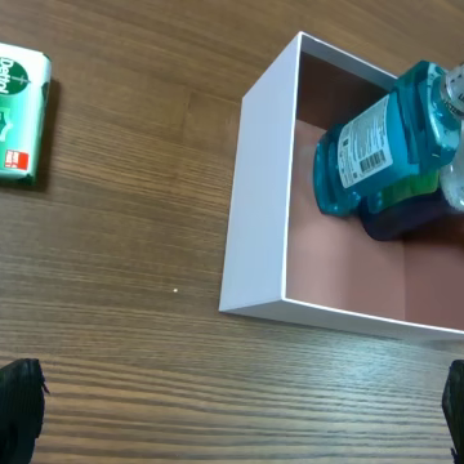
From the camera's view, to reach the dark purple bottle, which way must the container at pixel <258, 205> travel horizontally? Right.
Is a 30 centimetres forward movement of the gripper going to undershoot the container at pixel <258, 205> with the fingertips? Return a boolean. False
